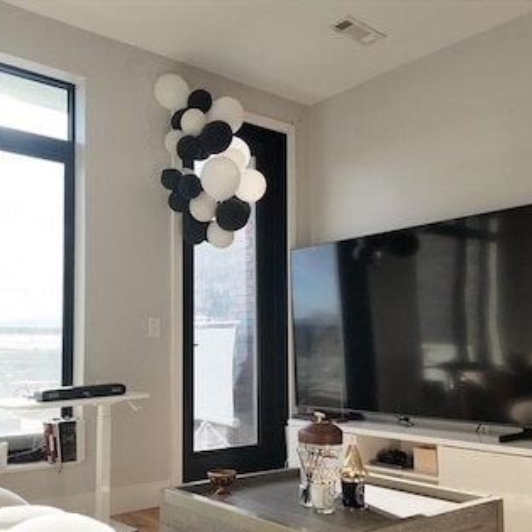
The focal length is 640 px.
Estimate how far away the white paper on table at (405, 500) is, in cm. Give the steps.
Endpoints: (365, 489), (456, 507)
Physical size ≈ 28.4 cm
Size in the image = √((456 − 365)² + (507 − 489)²) = 93 px
Distance = focal length × physical size ÷ size in the image = 640 × 28.4 ÷ 93 = 195.4 cm
